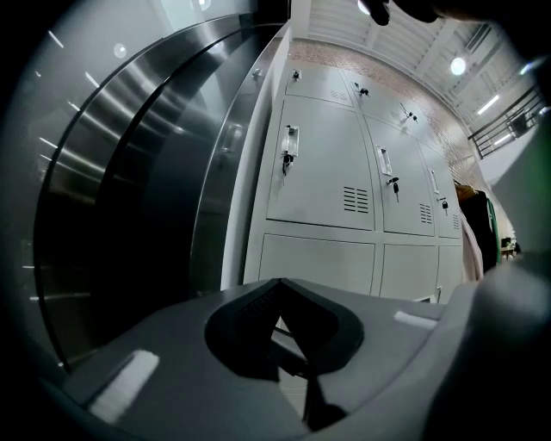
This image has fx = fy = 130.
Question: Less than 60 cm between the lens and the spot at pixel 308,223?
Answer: yes

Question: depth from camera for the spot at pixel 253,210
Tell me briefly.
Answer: The depth is 27.2 cm.

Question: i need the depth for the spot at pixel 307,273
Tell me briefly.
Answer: Its depth is about 25.1 cm.

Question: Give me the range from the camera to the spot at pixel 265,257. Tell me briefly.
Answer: I'd say 25.7 cm.

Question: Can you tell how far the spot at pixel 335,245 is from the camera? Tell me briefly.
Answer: The camera is 26.0 cm from the spot at pixel 335,245.

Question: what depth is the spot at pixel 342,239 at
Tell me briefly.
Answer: It's roughly 26.2 cm from the lens.

